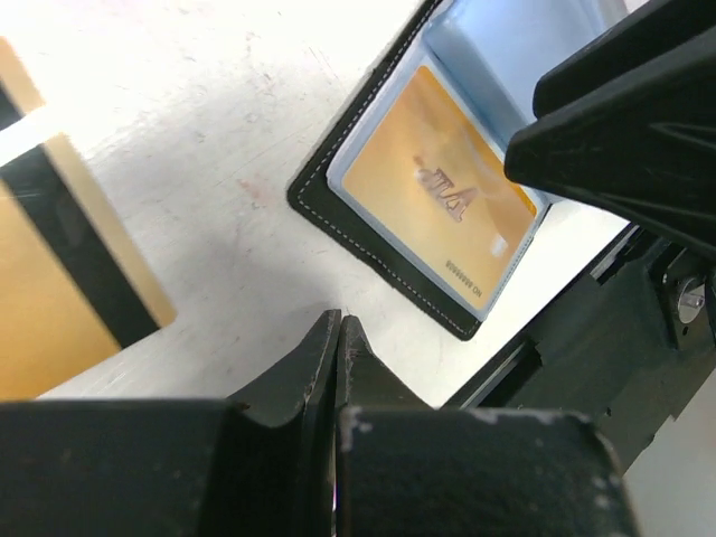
Which is the far one, pixel column 151, row 434 or pixel column 496, row 41?
Pixel column 496, row 41.
Depth ordering question: pixel column 687, row 53 in front of pixel column 191, row 150 relative to the camera? Write 1 for yes and 0 for no.
1
i need the depth for pixel column 231, row 104
Approx. 133 millimeters.
Tell me how far it is between pixel column 496, row 41 and pixel column 687, row 53.
Approx. 82 millimeters.
How far into the scene is pixel column 373, row 333, counting from the camera?
Approx. 174 millimeters.
Report the point-to-point distance between pixel column 191, row 150 and pixel column 151, row 434.
Approx. 114 millimeters.
Judging from the image, how far is pixel column 97, row 309 from pixel column 231, row 104?
Approx. 72 millimeters.
